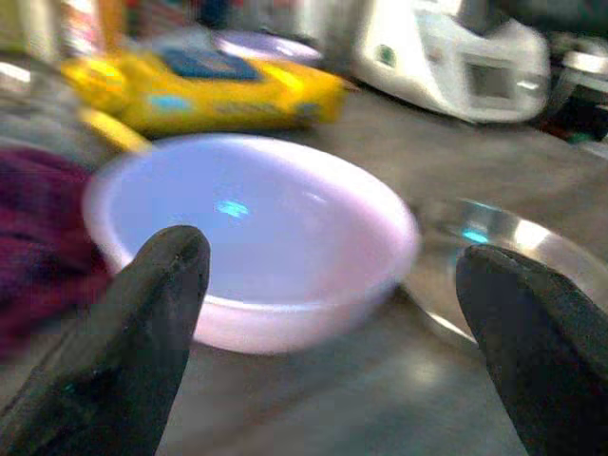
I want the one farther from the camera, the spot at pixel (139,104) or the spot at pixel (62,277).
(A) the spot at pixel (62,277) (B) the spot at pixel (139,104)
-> (B)
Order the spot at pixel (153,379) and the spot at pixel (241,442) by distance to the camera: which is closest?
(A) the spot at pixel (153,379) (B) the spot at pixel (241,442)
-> (A)
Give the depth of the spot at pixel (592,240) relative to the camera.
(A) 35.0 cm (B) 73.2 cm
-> (A)
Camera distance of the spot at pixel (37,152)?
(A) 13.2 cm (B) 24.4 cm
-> (B)
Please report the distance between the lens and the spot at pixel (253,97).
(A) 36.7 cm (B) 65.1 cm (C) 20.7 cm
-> (A)
